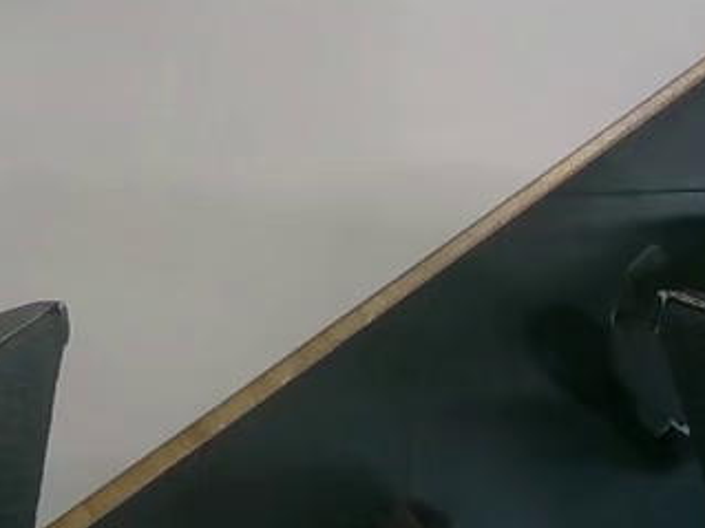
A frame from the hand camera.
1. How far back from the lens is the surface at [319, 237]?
16.9 centimetres
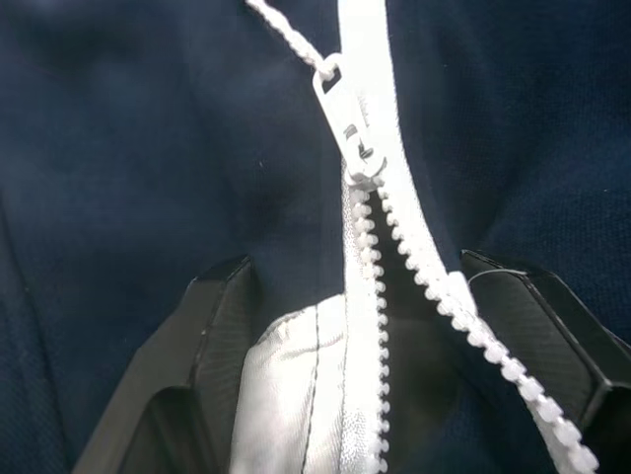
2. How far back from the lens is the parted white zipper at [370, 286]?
8.9 centimetres
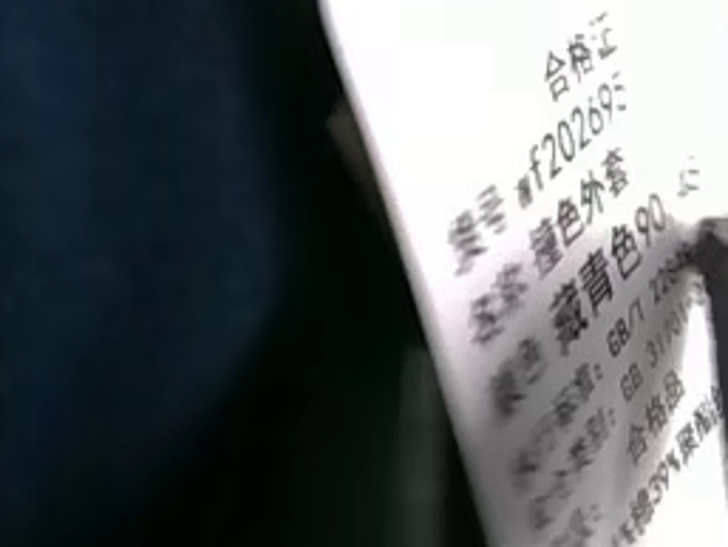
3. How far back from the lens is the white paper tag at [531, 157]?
8.2 centimetres
